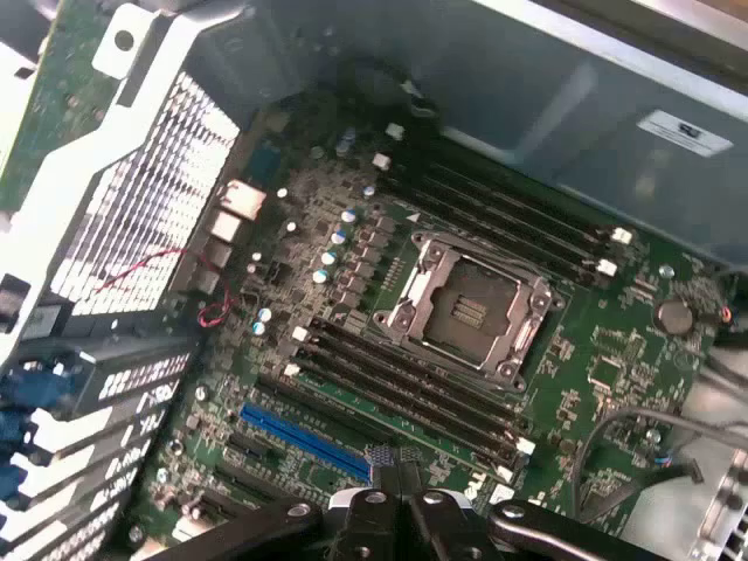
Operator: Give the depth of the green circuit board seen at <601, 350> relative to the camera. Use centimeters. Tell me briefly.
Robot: Roughly 28 cm.
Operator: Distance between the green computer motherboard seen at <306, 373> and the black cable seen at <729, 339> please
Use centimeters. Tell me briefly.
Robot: Close to 26 cm.
